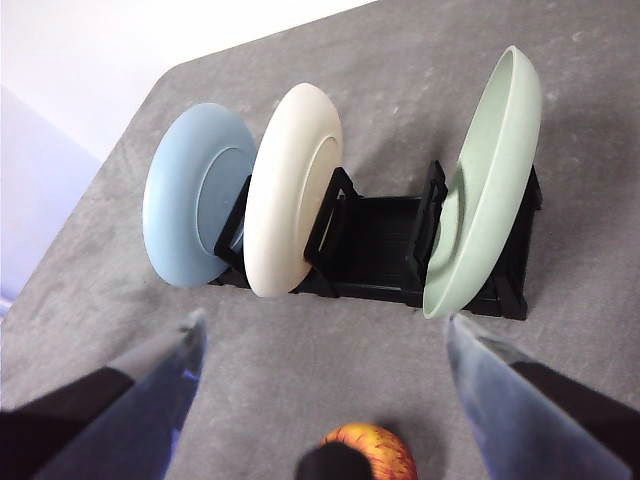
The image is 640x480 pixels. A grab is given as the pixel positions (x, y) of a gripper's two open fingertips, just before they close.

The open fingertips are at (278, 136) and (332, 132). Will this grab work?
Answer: Yes

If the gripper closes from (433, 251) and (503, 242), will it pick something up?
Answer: No

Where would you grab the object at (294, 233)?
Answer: [[395, 257], [458, 245]]

